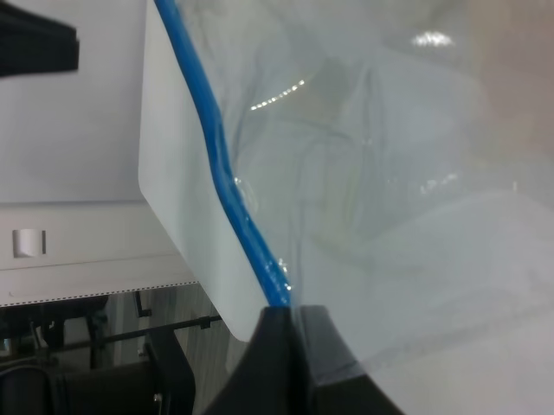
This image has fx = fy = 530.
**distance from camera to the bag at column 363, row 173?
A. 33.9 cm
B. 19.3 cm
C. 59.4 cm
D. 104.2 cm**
A

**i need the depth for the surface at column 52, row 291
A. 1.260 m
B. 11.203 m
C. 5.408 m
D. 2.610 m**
A

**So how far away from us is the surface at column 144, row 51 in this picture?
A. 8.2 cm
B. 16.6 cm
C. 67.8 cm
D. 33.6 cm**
C

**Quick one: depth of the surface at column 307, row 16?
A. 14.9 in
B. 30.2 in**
A

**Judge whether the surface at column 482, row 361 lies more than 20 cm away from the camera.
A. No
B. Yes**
B

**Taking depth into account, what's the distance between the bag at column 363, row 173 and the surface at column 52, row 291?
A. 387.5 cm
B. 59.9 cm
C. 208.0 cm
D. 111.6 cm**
D

